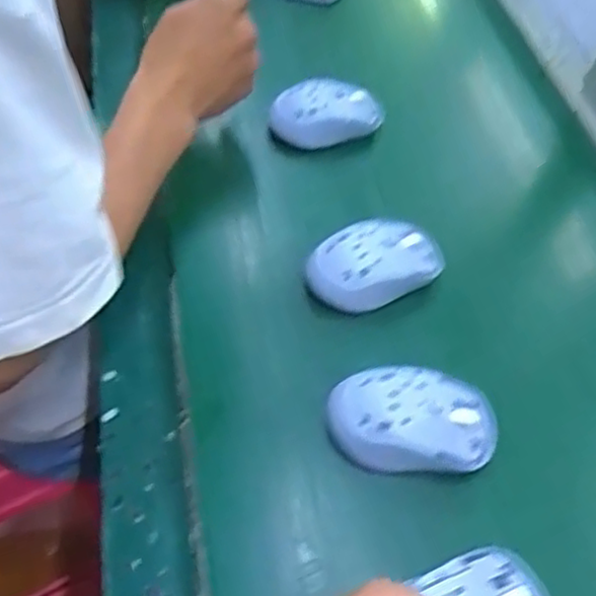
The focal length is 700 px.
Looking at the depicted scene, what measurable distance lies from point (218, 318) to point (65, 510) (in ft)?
2.44

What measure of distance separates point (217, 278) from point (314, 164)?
0.534ft

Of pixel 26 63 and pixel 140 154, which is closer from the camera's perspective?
pixel 26 63

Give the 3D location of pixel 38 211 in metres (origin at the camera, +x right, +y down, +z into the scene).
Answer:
(-0.129, -0.043, 0.345)

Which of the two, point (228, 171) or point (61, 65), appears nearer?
point (61, 65)

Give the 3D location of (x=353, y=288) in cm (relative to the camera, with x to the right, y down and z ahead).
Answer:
(3.9, -0.7, 49.4)

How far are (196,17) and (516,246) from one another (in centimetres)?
43.5

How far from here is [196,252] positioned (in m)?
0.54

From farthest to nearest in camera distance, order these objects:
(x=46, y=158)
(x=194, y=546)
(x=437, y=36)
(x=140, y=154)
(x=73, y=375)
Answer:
(x=437, y=36)
(x=73, y=375)
(x=140, y=154)
(x=194, y=546)
(x=46, y=158)

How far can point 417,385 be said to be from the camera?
43.9 cm

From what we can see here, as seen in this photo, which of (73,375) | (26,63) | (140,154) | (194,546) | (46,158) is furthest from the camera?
(73,375)

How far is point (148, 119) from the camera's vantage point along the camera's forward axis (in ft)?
1.57

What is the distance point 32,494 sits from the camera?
73.1 cm

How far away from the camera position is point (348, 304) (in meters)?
0.50

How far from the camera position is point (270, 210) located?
0.58m

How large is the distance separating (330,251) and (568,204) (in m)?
0.34

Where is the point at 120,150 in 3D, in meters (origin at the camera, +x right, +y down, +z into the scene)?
(-0.116, -0.096, 0.451)

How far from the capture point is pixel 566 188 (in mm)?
723

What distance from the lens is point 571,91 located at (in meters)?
0.69

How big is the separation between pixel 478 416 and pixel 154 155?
0.28 m

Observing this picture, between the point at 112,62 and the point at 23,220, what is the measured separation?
1.140 ft

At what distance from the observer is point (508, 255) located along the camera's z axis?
30.69 inches

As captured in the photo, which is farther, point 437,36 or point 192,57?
point 437,36
